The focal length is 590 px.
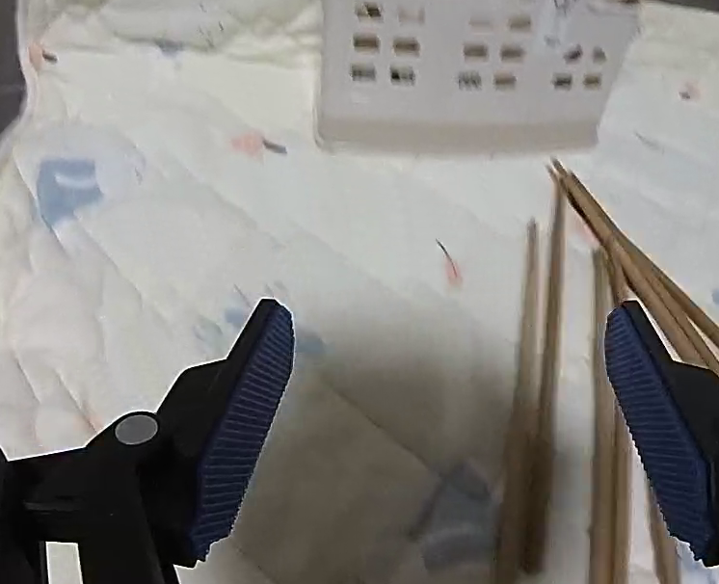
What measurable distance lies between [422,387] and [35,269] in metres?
0.195

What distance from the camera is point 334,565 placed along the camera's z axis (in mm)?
204

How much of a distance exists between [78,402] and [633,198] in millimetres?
331

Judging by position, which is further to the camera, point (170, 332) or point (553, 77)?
point (553, 77)

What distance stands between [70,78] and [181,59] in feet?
0.264

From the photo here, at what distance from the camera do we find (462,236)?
1.037ft

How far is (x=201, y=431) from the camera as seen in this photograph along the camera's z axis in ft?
0.276

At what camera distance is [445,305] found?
0.285 meters

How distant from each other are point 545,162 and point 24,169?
321 mm

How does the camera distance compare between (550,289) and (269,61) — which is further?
(269,61)

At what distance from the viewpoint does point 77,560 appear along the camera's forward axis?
7.56 inches

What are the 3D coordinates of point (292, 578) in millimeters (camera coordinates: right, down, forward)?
(-27, 106, 199)

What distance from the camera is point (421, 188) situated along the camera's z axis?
1.111ft

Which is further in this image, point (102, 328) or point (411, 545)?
point (102, 328)

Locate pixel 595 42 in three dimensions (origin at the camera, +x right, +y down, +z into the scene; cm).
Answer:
(13.8, -14.4, 30.8)

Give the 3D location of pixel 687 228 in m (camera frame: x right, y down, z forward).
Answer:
(0.201, -0.032, 0.326)

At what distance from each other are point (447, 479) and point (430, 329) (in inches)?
2.97

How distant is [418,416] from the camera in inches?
9.74

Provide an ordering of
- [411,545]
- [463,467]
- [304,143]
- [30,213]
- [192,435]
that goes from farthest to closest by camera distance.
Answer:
[304,143], [30,213], [463,467], [411,545], [192,435]

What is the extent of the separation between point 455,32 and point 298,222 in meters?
0.133

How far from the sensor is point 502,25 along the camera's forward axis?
0.291 metres

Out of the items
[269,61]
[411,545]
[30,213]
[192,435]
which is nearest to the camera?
[192,435]

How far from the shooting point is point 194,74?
1.222ft
